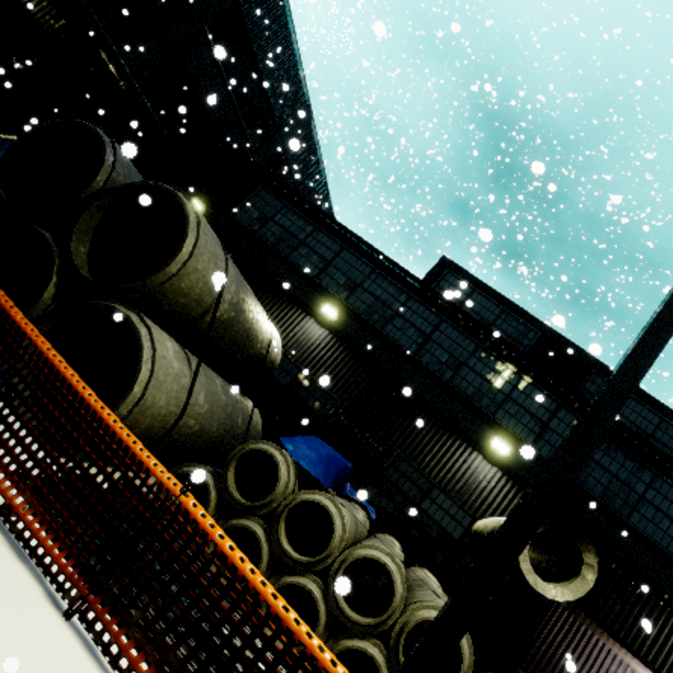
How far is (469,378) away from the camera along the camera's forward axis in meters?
13.3

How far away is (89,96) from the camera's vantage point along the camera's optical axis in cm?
1687

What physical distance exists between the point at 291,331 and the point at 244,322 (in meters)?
4.78

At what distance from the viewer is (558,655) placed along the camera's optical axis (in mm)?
12432

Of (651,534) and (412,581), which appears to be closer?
(412,581)

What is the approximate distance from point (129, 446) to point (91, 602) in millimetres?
1184

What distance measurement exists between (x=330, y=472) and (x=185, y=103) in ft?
59.1

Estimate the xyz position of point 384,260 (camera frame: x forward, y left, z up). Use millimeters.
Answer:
(14576, -1497, 2330)

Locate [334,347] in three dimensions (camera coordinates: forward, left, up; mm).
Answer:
(13939, 15, -271)

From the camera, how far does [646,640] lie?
1066cm

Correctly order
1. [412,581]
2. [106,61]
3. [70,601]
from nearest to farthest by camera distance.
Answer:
[70,601] → [412,581] → [106,61]

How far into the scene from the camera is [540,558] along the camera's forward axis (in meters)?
8.81

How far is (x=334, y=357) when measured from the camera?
45.4 ft

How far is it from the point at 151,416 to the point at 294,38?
21.4 metres

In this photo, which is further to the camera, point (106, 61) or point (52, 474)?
point (106, 61)

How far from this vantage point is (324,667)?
11.6 ft

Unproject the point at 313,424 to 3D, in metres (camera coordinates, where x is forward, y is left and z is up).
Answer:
(13.39, 0.59, -2.37)

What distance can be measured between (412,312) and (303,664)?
11.3m

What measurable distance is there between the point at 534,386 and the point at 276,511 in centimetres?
840

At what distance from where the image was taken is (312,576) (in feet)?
22.2

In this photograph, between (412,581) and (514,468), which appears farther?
(514,468)

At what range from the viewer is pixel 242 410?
33.7 ft

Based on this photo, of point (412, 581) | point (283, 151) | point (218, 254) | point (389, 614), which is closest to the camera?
point (389, 614)
